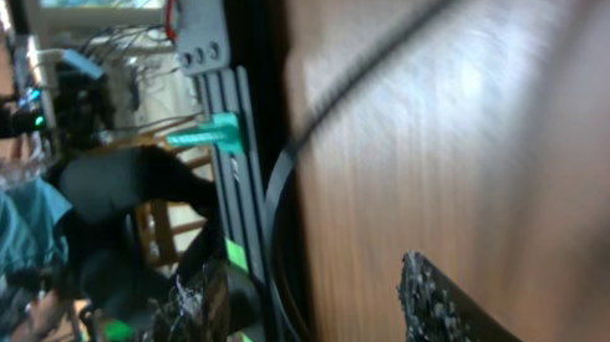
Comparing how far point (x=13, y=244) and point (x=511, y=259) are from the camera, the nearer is point (x=511, y=259).
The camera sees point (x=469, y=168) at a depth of 13.7 centimetres.
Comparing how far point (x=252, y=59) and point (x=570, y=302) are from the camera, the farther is point (x=252, y=59).
